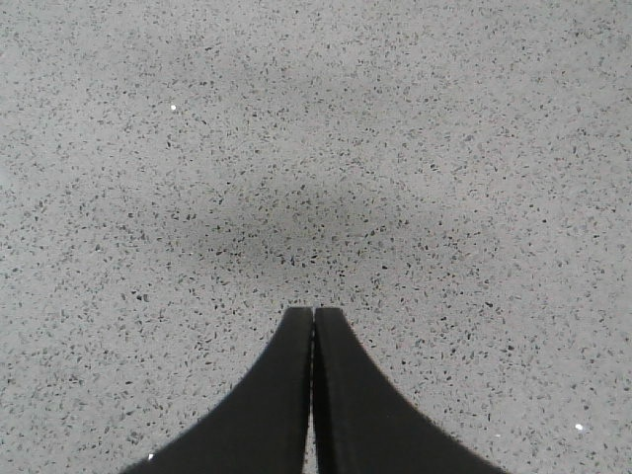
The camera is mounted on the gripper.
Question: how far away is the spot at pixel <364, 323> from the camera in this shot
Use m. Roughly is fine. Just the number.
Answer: 0.26

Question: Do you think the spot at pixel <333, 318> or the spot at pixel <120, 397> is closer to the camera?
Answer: spot at pixel <333, 318>

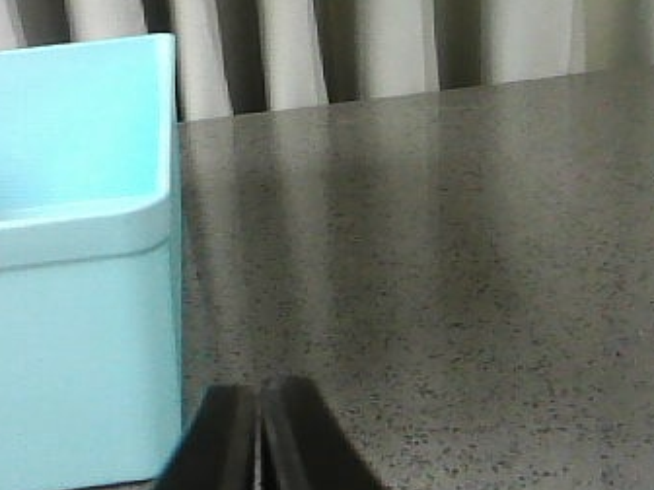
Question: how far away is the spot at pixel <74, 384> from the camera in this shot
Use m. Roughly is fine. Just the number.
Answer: 0.30

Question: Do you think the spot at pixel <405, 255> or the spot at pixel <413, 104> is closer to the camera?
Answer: spot at pixel <405, 255>

